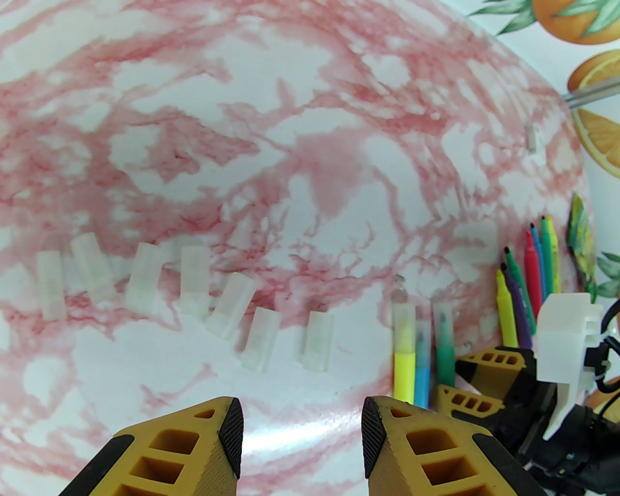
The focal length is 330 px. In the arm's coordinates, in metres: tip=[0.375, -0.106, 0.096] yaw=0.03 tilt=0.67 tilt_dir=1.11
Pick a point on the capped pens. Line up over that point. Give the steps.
Capped pens: pixel (404, 358)
Where the gripper would land: (226, 347)
Gap right in the picture ≈ 0.120 m
Gap up in the picture ≈ -0.018 m
Picture right, in the arm's axes = (cos(yaw), sin(yaw)) = (cos(0.03), sin(0.03)) = (1.000, 0.030)
Picture up, in the arm's axes = (-sin(yaw), cos(yaw)) = (-0.030, 1.000)
Move = gap right × picture right + gap up × picture up = 0.120 × (1.000, 0.030) + (-0.018) × (-0.030, 1.000) = (0.121, -0.014) m
Goal = tip + move = (0.375, -0.106) + (0.121, -0.014) = (0.496, -0.120) m
Length of the move = √(0.121² + (-0.014)²) = 0.122 m
Lined up before the move (within 0.02 m)? 0.122 ≥ 0.02, so no
